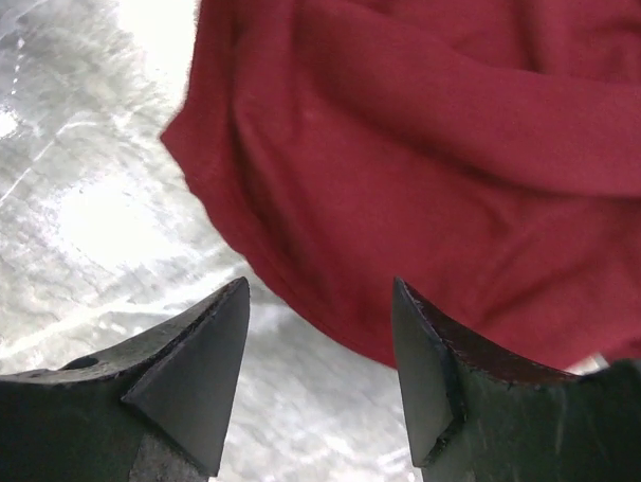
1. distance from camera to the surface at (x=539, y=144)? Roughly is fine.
Somewhere near 6 in.
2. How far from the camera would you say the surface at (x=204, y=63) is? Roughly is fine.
Around 6 in.
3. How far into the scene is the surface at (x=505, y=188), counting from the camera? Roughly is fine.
About 7 in from the camera.
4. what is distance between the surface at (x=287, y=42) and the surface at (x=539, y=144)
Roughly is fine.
It's about 4 in.
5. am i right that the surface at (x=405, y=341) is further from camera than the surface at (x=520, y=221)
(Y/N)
N
